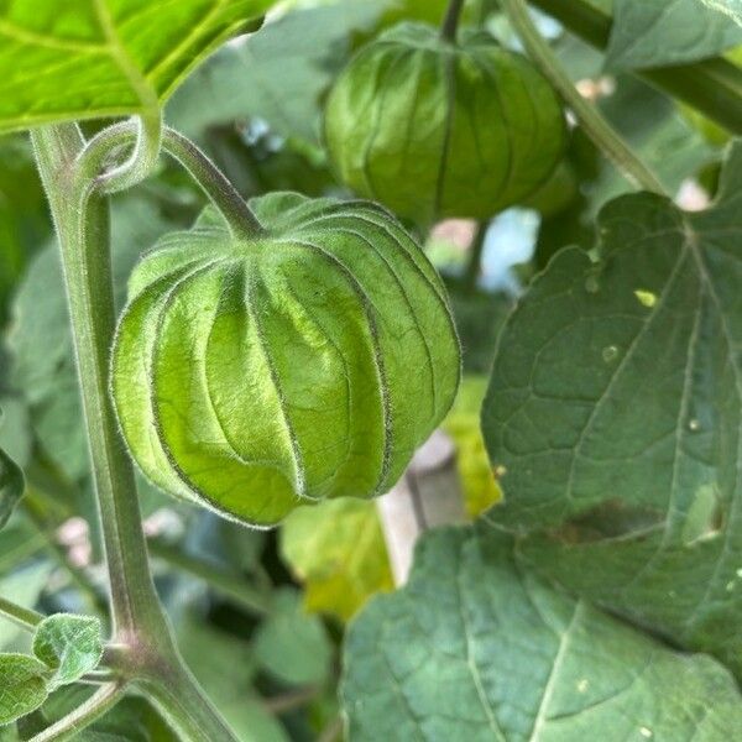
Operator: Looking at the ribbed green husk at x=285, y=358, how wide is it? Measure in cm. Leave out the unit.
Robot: 3.8
